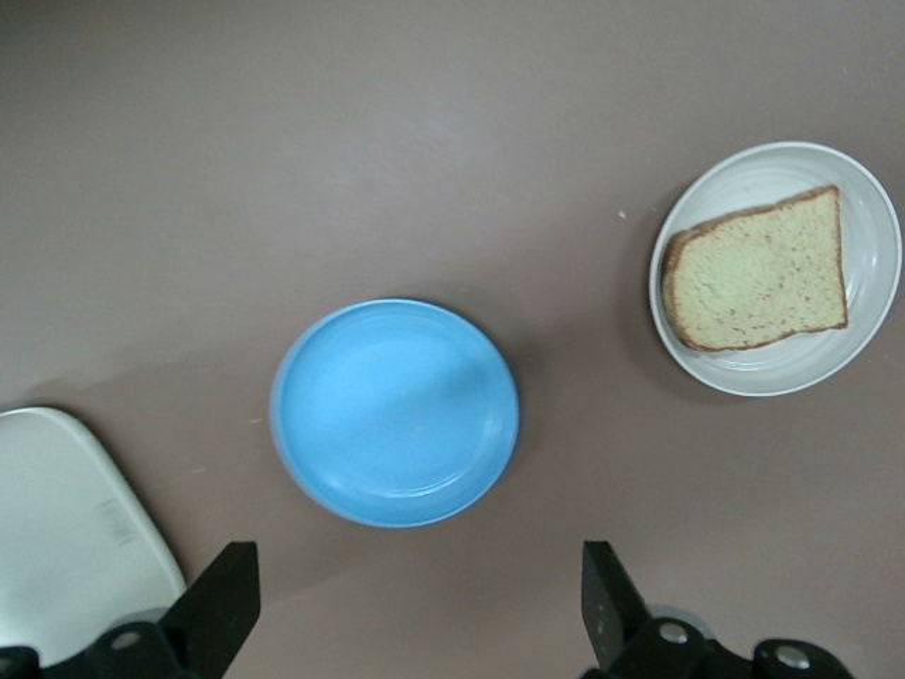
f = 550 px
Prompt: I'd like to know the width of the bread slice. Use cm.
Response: It's about 14.3 cm across.

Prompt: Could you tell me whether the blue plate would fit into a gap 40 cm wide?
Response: Yes

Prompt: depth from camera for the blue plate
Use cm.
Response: I'd say 46.5 cm.

